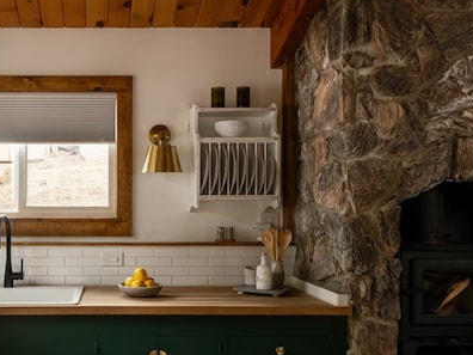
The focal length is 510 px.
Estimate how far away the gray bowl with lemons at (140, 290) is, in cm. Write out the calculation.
Opposite edges: (118, 289), (161, 289)
True size across the view ≈ 23.8 cm
Size in the image = 161 - 118 = 43 px
Distance = focal length * true size / size in the image = 510 * 23.8 / 43 = 282.3 cm
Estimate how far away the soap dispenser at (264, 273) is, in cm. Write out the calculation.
Opposite edges: (263, 252), (263, 290)
True size across the view ≈ 21.8 cm
Size in the image = 290 - 252 = 38 px
Distance = focal length * true size / size in the image = 510 * 21.8 / 38 = 292.6 cm
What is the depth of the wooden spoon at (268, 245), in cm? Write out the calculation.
Opposite edges: (268, 228), (271, 259)
True size across the view ≈ 19.0 cm
Size in the image = sqrt((271 - 268)^2 + (259 - 228)^2) = 31 px
Distance = focal length * true size / size in the image = 510 * 19.0 / 31 = 312.6 cm
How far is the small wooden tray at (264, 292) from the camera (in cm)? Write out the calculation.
Opposite edges: (234, 290), (288, 292)
True size across the view ≈ 30.7 cm
Size in the image = sqrt((288 - 234)^2 + (292 - 290)^2) = 54 px
Distance = focal length * true size / size in the image = 510 * 30.7 / 54 = 289.9 cm
